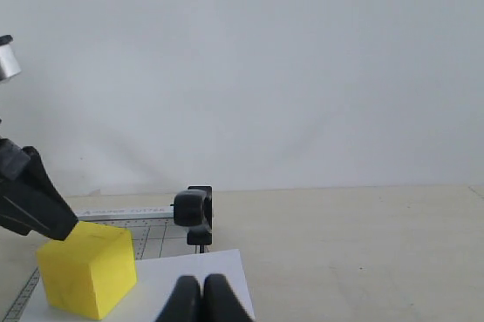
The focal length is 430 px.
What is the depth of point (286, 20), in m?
0.580
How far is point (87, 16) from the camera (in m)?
0.593
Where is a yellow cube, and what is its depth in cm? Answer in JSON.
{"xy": [89, 268], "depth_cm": 36.1}
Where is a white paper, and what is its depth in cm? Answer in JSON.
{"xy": [161, 287], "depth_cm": 42.0}
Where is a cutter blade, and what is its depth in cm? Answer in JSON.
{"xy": [193, 215], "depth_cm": 25.4}
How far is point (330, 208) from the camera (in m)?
0.624
